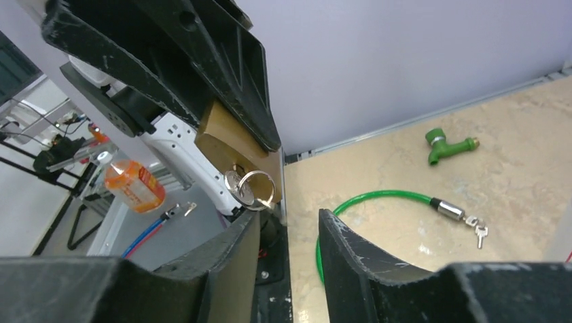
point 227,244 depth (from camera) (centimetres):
9.2
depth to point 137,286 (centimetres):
3.8
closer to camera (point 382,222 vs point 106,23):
point 106,23
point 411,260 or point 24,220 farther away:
point 24,220
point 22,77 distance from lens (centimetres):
260.6
